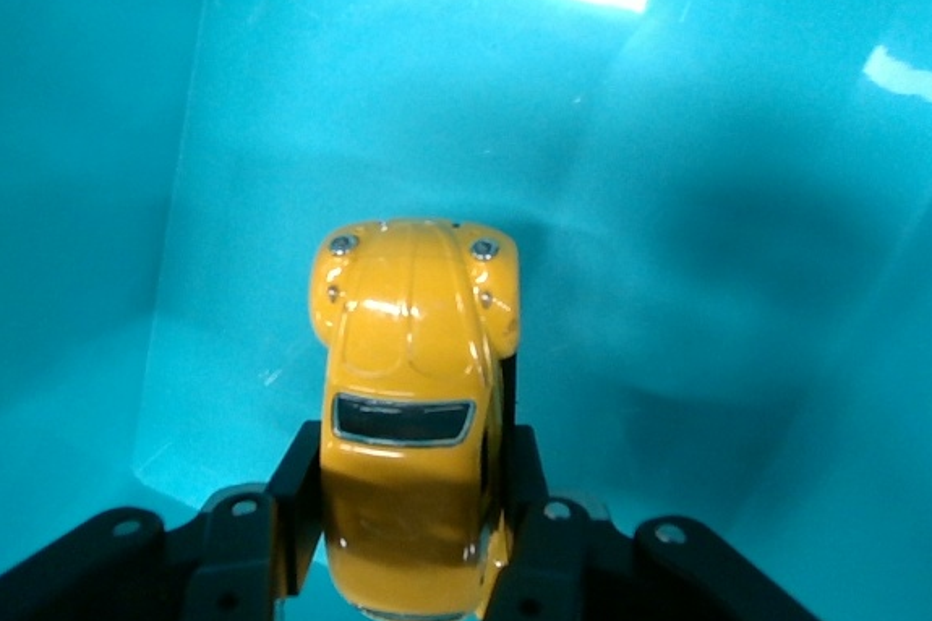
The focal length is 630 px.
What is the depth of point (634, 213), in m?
0.190
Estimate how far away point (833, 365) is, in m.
0.185
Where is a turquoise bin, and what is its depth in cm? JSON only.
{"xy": [679, 65], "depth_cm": 17.6}
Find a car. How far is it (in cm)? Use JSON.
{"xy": [412, 294], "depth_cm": 13.1}
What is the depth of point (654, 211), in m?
0.188
